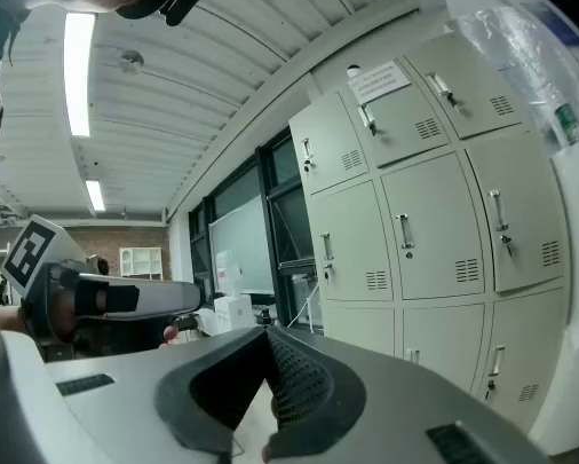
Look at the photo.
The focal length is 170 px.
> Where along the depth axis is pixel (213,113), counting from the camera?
1.784 metres
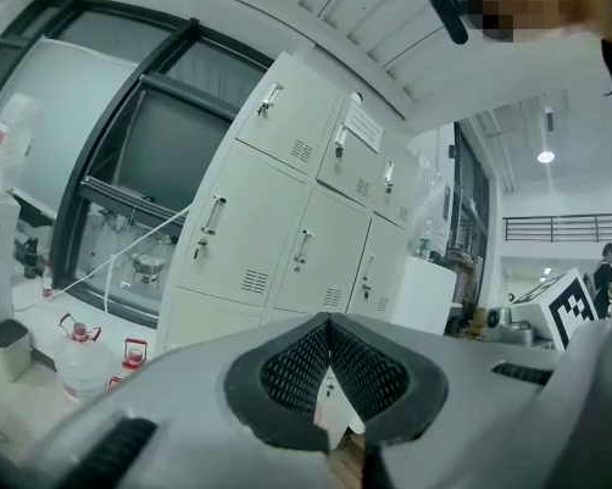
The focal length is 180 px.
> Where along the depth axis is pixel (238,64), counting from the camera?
1.140 metres
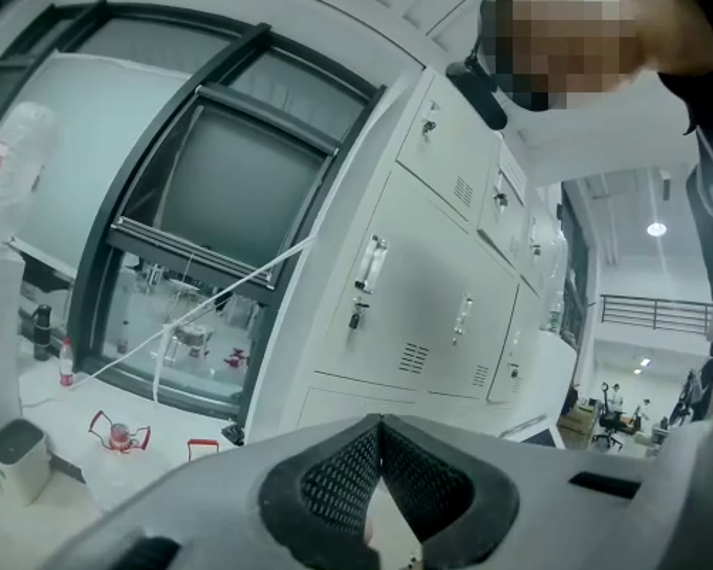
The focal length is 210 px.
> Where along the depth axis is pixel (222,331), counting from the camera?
1.166 metres
